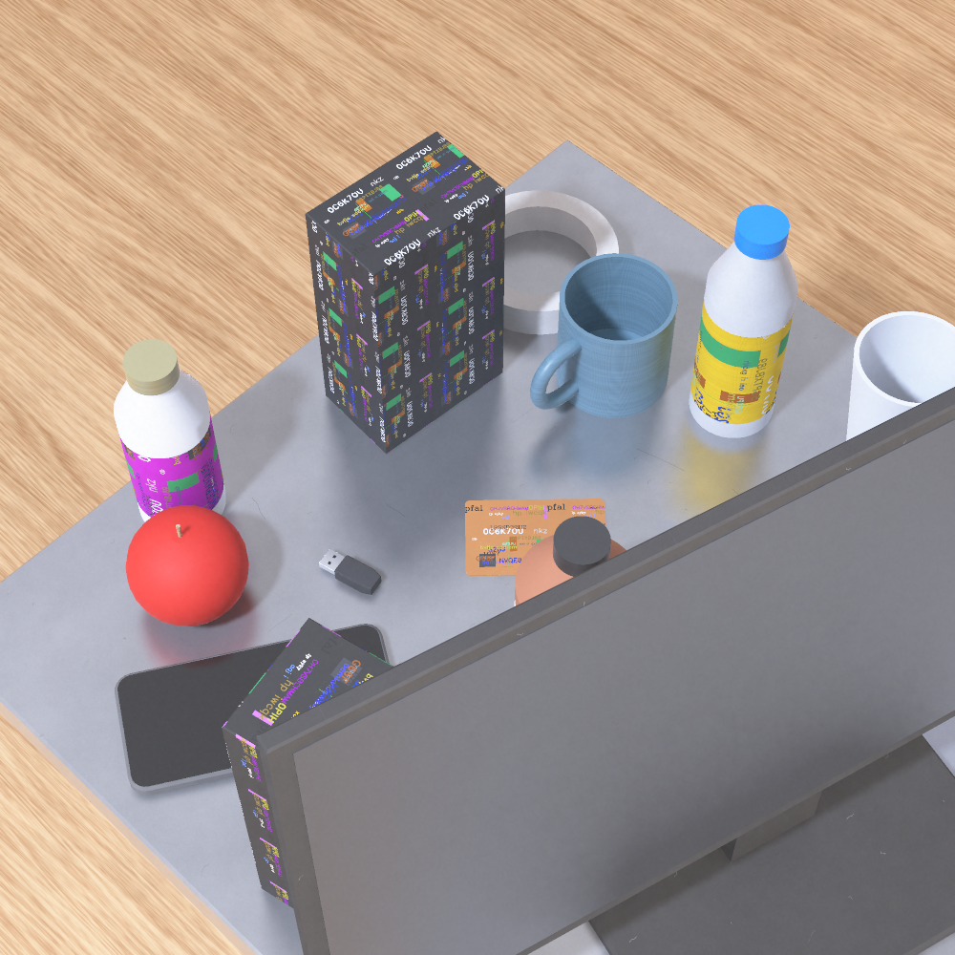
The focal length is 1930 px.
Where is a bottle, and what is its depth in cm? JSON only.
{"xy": [744, 327], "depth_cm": 112.4}
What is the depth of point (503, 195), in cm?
110.4
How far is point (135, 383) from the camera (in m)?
1.07
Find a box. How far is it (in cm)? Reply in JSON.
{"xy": [410, 289], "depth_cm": 110.1}
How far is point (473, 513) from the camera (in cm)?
118.3
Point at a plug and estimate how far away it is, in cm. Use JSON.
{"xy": [350, 572], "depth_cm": 114.9}
